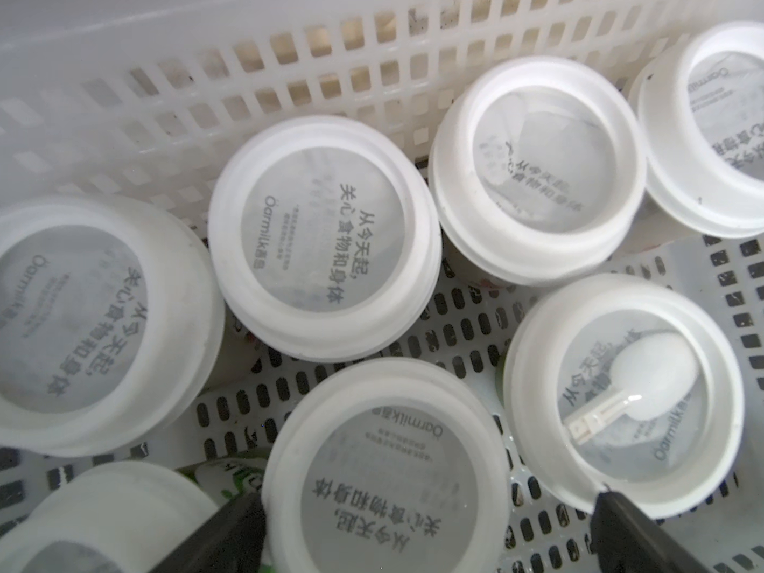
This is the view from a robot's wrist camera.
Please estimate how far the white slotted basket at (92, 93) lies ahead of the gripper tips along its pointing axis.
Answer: 2.0 in
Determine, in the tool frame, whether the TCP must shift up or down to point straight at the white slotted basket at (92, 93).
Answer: Up
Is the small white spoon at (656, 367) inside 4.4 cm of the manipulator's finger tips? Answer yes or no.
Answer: No
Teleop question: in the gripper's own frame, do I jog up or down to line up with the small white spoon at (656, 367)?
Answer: Up
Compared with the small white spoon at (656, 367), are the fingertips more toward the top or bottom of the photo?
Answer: Bottom
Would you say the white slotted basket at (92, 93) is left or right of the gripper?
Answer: Left
